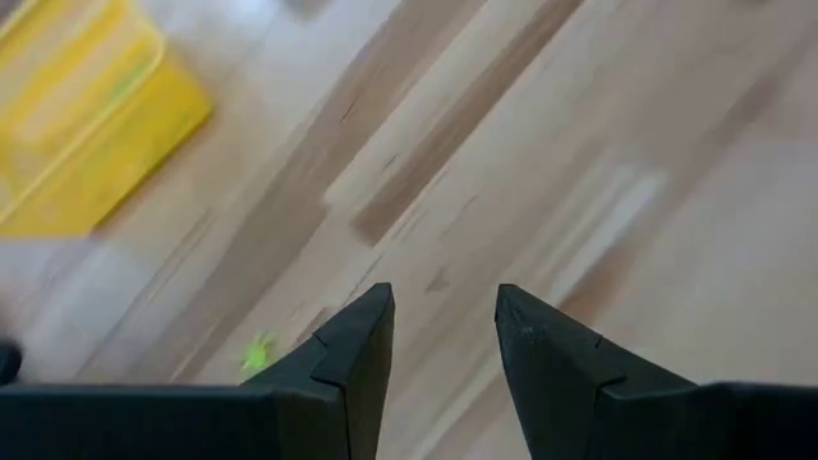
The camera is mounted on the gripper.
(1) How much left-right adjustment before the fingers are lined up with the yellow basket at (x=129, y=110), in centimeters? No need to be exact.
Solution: From here, 16 centimeters to the left.
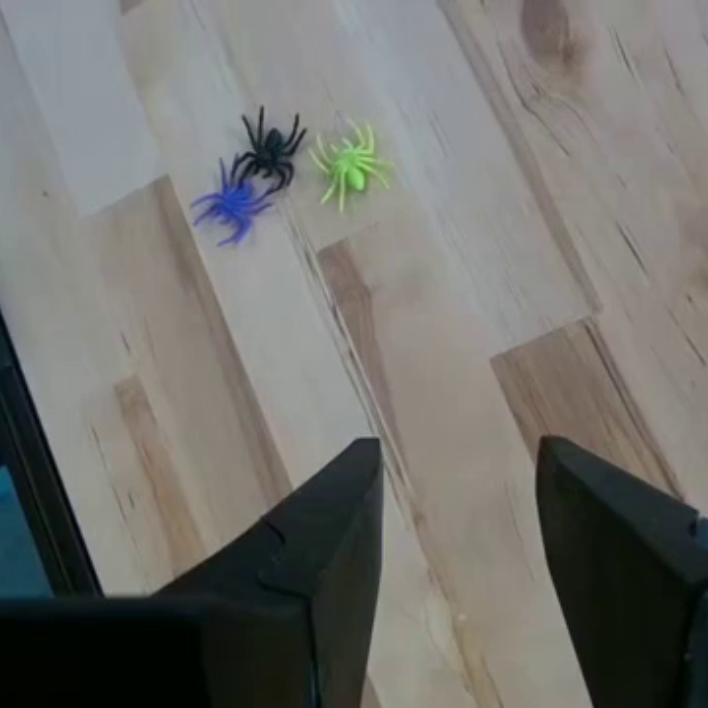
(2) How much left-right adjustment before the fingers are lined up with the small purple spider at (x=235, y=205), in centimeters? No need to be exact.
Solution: From here, 8 centimeters to the left.
